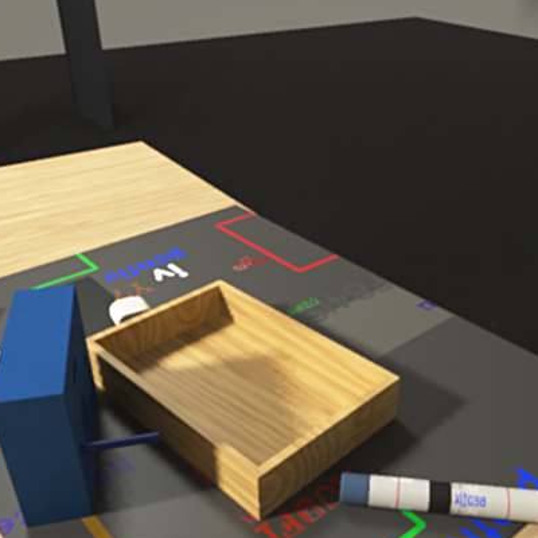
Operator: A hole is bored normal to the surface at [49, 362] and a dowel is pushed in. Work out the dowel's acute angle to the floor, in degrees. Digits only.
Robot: 90
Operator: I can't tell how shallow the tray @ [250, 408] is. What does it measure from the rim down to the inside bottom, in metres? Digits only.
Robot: 0.024
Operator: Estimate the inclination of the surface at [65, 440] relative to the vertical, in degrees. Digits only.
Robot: 0
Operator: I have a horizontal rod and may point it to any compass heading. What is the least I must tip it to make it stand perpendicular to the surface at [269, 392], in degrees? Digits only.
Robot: 90
